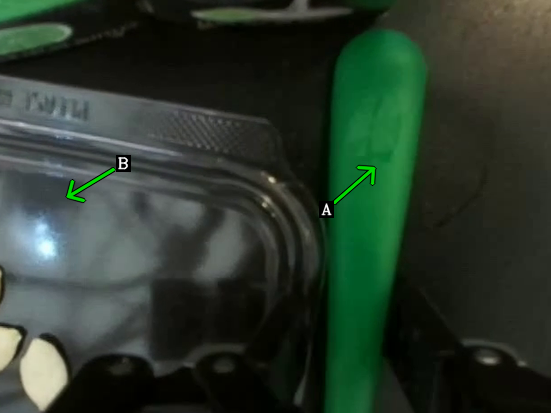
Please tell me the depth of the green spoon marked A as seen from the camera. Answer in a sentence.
The camera is separated from the green spoon marked A by 16.7 centimeters.
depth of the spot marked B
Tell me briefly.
The depth of the spot marked B is 17.3 centimeters.
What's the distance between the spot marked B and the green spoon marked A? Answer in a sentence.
In the real scene, the spot marked B and the green spoon marked A are separated by 8.0 centimeters, point to point.
